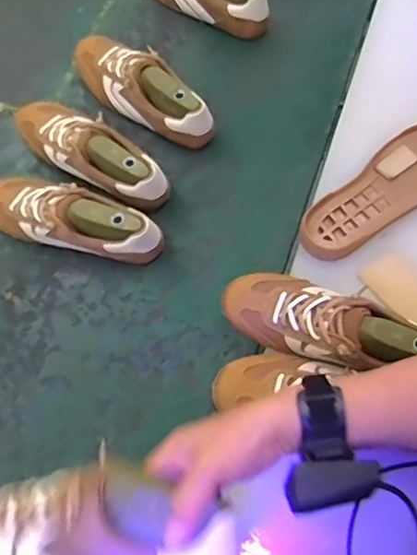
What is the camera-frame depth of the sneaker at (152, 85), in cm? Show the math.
Opposite edges: (75, 48), (213, 125)
Physical span parallel to the image plane ≈ 23.4 cm
Apparent span = sqrt((213 - 75)^2 + (125 - 48)^2) = 158 px
Focal length ≈ 530 px
Depth = focal length * physical span / apparent span = 530 * 23.4 / 158 = 78.5 cm
